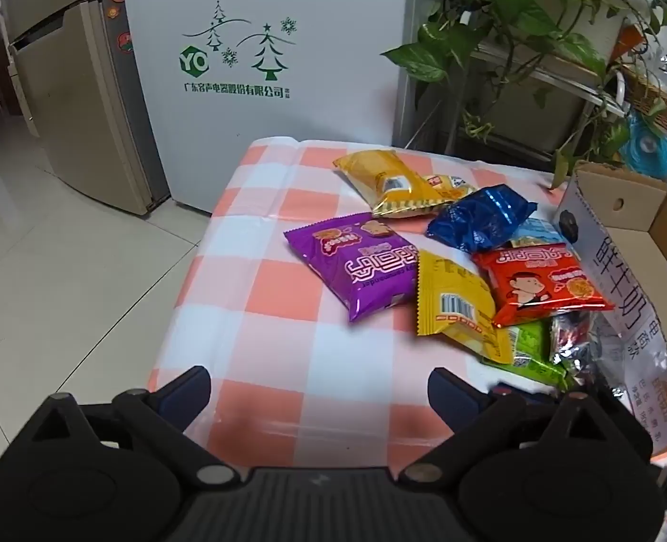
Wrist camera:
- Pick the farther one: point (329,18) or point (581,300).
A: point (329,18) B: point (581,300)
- A
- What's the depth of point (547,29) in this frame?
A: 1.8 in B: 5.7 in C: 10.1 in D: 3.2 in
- C
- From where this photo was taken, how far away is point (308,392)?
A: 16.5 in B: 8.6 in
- B
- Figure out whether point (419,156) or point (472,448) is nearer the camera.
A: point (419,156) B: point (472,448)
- B
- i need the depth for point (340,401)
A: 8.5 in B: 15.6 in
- A
